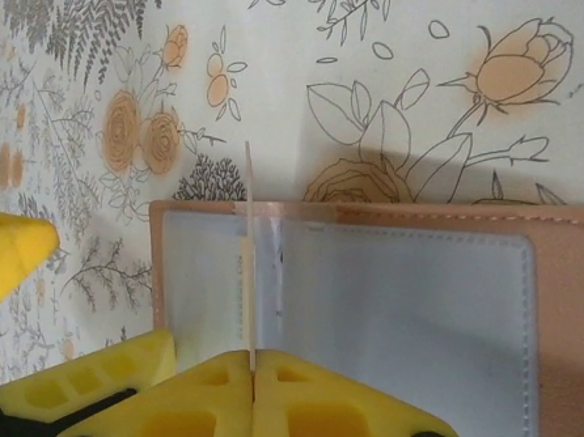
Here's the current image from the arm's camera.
Input: What's the camera depth reading for the small salmon-pink folding card holder near <413, 302>? [cm] Leave out the unit.
Output: 12.3
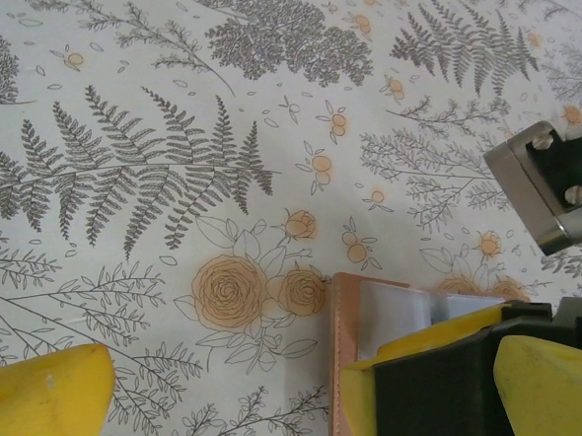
Input: What's the camera depth reading for point <59, 168>? [cm] Leave out the unit.
Output: 20.1
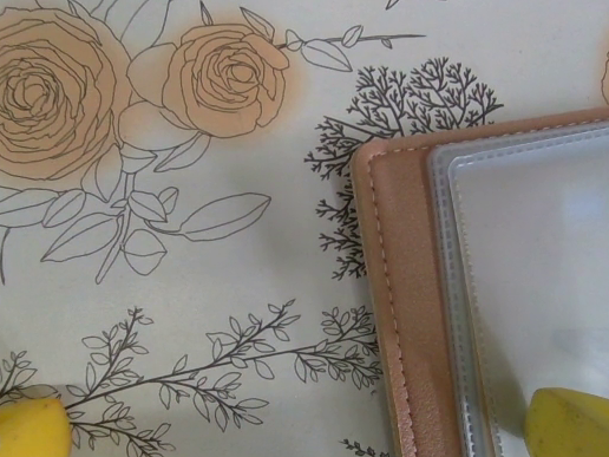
Input: What's the camera depth reading for point <384, 347>? [cm] Leave out the unit.
Output: 9.5
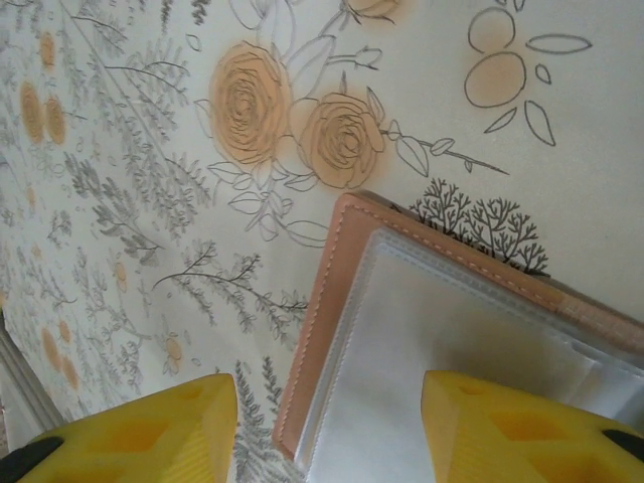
Input: What's the camera depth reading for point <64, 41>? [cm] Leave out the unit.
Output: 20.9
